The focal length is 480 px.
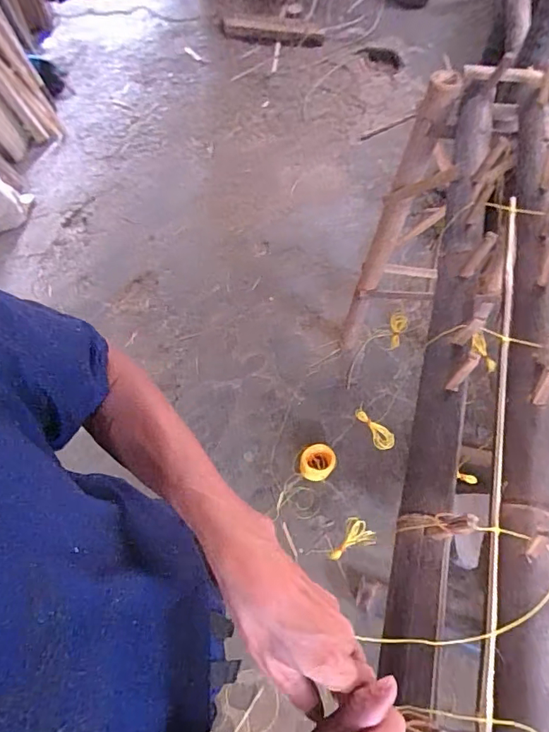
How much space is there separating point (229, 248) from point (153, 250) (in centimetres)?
30.2

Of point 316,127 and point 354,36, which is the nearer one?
point 316,127

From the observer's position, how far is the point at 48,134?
2.229m

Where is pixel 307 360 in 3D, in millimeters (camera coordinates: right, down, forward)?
(113, -17, 1659)

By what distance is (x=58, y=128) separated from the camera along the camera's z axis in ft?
7.352

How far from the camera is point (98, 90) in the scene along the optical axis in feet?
8.136

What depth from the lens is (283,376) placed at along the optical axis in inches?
64.52

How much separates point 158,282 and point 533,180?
1.342m

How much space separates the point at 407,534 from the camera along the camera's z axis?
20.57 inches

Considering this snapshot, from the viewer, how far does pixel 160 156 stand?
217.0 centimetres

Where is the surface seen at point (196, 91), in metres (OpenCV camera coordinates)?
(-0.390, -1.362, 2.437)

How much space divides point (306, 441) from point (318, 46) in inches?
81.46

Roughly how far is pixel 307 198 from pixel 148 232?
0.672 m

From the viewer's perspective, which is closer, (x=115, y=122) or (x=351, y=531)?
(x=351, y=531)

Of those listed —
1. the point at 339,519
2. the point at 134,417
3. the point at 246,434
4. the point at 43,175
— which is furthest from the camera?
the point at 43,175

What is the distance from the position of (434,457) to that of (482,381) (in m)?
1.097

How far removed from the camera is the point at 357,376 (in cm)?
159.1

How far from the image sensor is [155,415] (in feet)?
1.286

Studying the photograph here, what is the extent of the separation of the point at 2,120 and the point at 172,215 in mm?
921

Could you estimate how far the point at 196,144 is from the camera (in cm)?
217.3

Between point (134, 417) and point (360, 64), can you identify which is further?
point (360, 64)

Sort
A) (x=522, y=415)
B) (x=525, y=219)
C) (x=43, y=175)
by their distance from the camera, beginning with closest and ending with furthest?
1. (x=522, y=415)
2. (x=525, y=219)
3. (x=43, y=175)

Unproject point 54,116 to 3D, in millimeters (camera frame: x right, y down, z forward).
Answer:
(-1017, -1148, 2237)
